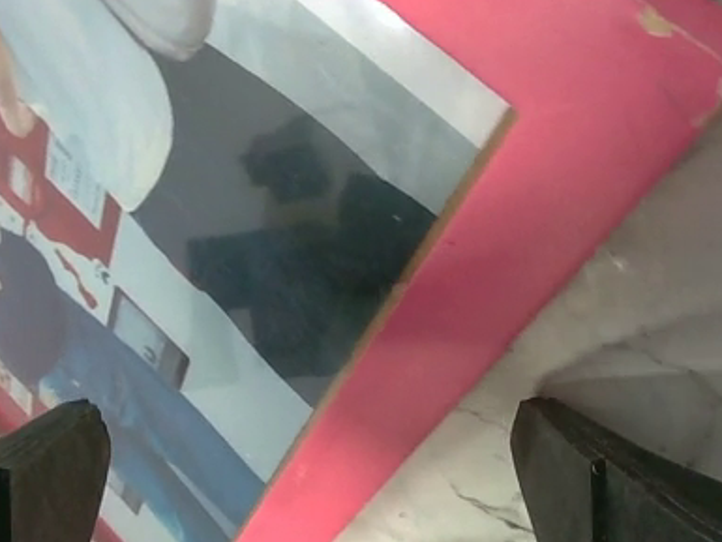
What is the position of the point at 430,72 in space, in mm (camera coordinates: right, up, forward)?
(11, 31, 120)

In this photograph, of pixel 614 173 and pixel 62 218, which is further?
pixel 62 218

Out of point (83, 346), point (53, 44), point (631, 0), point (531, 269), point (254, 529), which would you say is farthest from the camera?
point (83, 346)

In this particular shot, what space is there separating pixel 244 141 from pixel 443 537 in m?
0.11

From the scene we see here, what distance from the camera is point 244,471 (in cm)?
21.0

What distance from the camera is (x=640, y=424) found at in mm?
137

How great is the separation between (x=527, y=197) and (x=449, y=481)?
89 millimetres

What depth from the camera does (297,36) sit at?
13.3 centimetres

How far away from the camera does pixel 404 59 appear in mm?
122

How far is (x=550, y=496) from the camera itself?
0.13 meters

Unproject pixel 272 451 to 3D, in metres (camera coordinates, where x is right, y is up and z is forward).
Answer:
(-0.024, -0.049, 0.196)

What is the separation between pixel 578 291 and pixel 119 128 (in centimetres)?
11.2

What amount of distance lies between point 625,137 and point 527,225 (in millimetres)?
20

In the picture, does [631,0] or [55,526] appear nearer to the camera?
[631,0]

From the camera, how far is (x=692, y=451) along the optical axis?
13.3cm

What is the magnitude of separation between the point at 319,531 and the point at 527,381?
7.0 centimetres

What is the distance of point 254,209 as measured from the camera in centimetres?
16.0

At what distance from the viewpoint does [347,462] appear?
16.2 cm

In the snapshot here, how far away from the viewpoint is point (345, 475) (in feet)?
0.54

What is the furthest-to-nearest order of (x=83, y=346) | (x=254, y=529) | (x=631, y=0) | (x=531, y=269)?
(x=83, y=346) > (x=254, y=529) > (x=531, y=269) > (x=631, y=0)

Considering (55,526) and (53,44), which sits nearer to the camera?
(55,526)

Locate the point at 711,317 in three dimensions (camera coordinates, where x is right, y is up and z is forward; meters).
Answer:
(0.057, -0.008, 0.121)

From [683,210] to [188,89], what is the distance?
9.9cm
